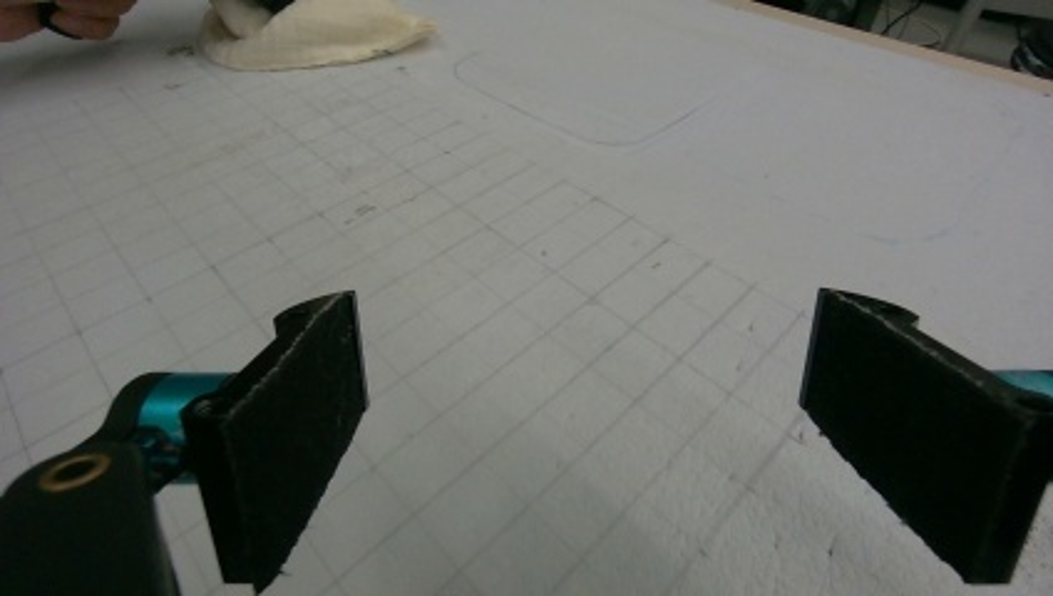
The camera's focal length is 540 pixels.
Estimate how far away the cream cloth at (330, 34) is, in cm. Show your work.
Actual size ≈ 14.8 cm
Edge pixels: (202, 34), (425, 34)
Size in pixels = 425 − 202 = 223 px
Distance = focal length × actual size / size in pixels = 540 × 14.8 / 223 = 35.8 cm
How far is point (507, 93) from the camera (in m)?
0.314
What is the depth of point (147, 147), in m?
0.276
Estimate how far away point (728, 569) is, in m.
0.134
